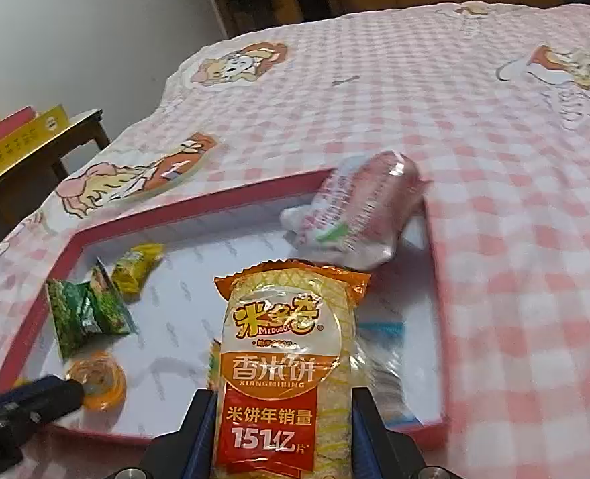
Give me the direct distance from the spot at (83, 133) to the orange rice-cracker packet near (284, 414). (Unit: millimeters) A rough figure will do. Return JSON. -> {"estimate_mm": 1506}
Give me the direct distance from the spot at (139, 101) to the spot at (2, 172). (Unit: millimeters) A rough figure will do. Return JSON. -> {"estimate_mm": 1338}
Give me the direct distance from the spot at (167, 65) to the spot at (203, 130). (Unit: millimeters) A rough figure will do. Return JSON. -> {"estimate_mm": 2226}
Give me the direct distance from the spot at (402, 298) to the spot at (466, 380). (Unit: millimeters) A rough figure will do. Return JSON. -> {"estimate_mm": 58}
